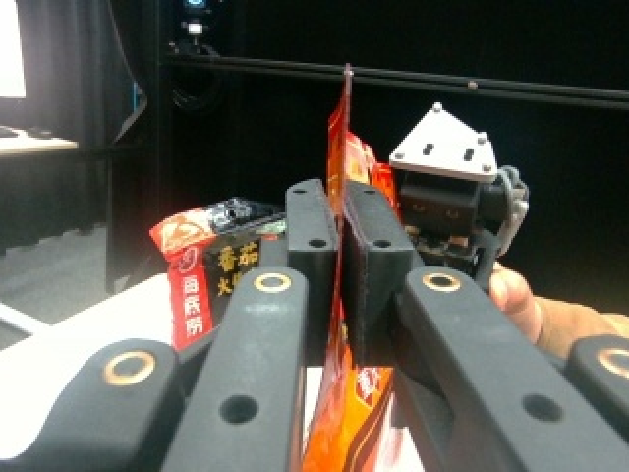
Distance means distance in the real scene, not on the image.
[INFO] est. distance the spot at (109, 337) to the spot at (240, 176): 37.2 inches.
[INFO] range to the spot at (492, 282): 9.1 inches.
[INFO] depth at the spot at (109, 337): 21.3 inches.
[INFO] the spot at (89, 272) camera range: 82.6 inches.
[INFO] the spot at (240, 176) depth (from camera): 56.2 inches.
